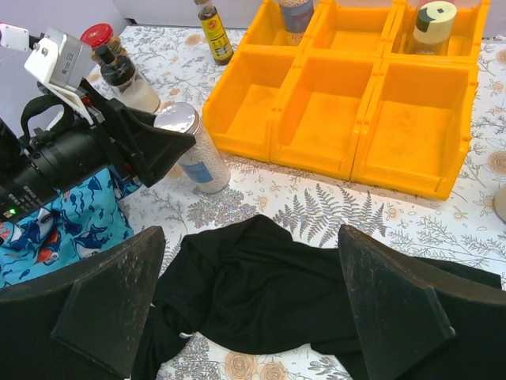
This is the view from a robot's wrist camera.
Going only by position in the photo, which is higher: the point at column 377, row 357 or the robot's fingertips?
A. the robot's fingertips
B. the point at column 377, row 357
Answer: A
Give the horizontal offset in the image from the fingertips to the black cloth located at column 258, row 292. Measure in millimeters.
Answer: right 8 millimeters
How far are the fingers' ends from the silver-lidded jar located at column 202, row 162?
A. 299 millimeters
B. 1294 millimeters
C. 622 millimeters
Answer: A
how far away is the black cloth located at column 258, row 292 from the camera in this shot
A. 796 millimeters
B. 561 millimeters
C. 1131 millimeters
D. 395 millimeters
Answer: D
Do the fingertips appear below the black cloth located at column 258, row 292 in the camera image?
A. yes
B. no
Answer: B
